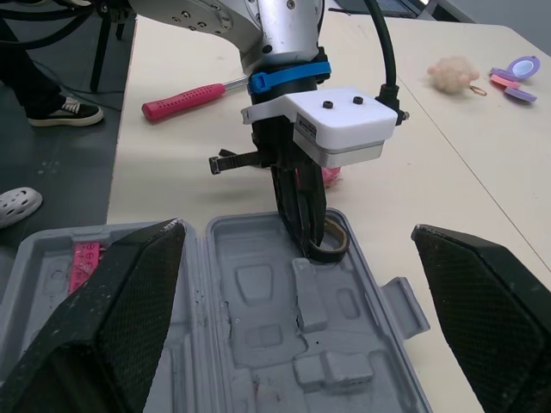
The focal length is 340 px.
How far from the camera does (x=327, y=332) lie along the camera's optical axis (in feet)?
0.75

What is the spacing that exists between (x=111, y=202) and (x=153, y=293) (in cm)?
24.6

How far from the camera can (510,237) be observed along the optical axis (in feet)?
1.10

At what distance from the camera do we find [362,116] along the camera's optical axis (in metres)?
0.17

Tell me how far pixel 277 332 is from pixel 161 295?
16.3cm

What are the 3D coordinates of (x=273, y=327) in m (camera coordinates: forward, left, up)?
(0.230, 0.002, -0.082)

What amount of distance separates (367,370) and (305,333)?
0.148ft

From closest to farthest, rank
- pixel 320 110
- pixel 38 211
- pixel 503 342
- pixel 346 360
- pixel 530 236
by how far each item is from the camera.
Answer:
pixel 503 342
pixel 320 110
pixel 346 360
pixel 530 236
pixel 38 211

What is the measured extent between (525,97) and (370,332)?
49.1cm

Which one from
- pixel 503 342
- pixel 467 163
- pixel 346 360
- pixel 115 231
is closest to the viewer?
pixel 503 342

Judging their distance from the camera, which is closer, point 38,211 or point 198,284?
point 198,284

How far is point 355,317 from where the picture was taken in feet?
0.78

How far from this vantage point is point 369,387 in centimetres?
21.2

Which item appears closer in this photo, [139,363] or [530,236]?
[139,363]

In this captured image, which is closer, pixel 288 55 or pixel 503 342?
pixel 503 342

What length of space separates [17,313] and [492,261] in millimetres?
254

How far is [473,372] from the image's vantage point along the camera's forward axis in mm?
73

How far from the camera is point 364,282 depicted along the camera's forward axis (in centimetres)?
25.4

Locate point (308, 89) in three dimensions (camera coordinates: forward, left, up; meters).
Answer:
(0.233, -0.023, 0.082)

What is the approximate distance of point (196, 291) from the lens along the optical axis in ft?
0.75

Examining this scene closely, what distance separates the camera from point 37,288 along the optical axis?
0.23m

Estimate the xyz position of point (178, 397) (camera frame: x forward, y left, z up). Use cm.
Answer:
(18.7, 5.5, -10.7)

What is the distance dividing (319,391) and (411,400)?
5.7 cm
